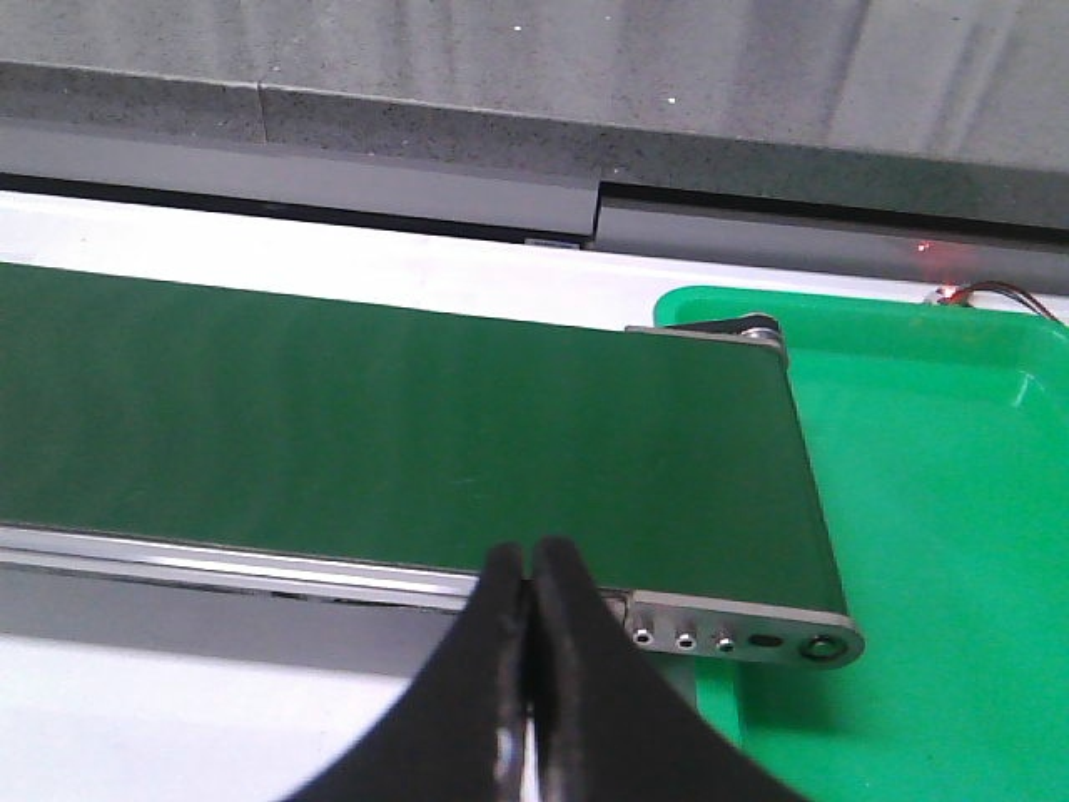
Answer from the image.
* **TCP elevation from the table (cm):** 20
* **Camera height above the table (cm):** 30
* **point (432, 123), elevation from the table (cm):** 8
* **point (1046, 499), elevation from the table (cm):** 0
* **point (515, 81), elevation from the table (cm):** 10
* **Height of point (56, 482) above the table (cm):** 7
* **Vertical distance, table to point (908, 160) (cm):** 9
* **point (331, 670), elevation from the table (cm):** 0
